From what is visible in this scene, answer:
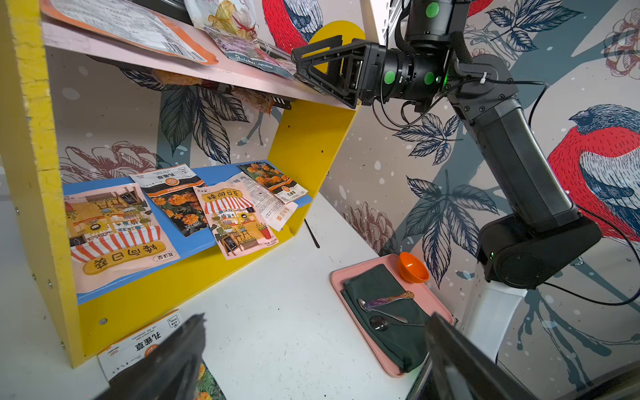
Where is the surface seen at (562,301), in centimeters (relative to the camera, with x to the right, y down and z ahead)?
(64.1, 25.9, 58.4)

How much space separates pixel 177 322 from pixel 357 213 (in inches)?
29.12

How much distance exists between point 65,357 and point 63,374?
22 mm

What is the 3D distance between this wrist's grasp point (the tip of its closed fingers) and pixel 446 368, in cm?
5.0

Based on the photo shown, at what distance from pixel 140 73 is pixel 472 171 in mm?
910

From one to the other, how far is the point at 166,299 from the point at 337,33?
2.068 ft

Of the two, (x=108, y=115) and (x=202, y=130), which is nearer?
(x=108, y=115)

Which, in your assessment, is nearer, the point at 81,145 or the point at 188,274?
the point at 188,274

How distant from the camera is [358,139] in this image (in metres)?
0.951

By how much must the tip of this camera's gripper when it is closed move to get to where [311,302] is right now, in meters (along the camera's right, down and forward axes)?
(-0.010, 0.198, 0.460)

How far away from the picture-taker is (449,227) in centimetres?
74.8

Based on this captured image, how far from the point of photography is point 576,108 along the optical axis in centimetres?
54.1

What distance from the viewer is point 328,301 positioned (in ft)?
1.902

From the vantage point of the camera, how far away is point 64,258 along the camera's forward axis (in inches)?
8.49

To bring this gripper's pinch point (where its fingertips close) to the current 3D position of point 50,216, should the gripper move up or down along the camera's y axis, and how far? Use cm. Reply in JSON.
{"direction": "up", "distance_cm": 3.4}

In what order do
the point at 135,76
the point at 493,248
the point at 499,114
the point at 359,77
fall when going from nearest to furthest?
the point at 359,77 < the point at 499,114 < the point at 493,248 < the point at 135,76

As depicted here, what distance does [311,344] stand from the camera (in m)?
0.475

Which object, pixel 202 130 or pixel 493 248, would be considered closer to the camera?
pixel 493 248

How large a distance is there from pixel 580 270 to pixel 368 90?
71.9 centimetres

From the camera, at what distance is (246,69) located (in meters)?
0.286

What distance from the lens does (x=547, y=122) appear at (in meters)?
0.575

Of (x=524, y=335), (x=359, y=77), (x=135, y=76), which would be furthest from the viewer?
(x=524, y=335)

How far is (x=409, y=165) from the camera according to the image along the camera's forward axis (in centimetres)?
81.6

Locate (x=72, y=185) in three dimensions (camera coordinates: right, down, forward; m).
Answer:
(-0.385, -0.014, 0.355)

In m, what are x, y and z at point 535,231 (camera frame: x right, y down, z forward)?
(0.299, 0.046, 0.306)

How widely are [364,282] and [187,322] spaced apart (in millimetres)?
651

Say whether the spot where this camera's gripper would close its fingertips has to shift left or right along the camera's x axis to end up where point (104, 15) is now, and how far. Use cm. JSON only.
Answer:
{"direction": "left", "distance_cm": 17.1}
